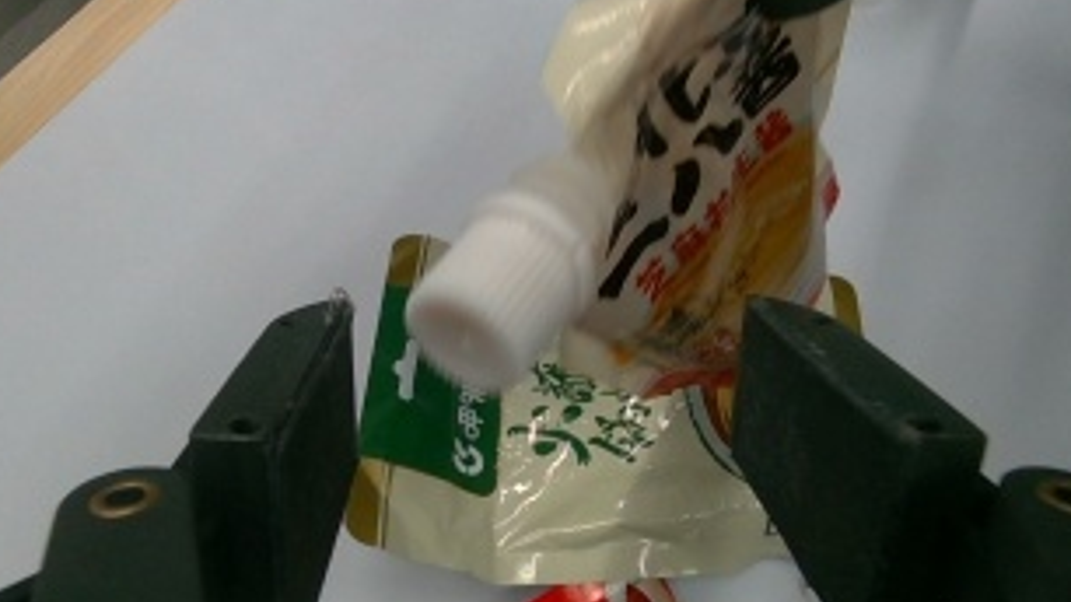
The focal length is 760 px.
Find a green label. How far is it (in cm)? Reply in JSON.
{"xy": [432, 425], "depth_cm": 24.8}
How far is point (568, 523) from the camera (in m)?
0.24
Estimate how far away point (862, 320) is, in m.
0.28
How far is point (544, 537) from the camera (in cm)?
23.5
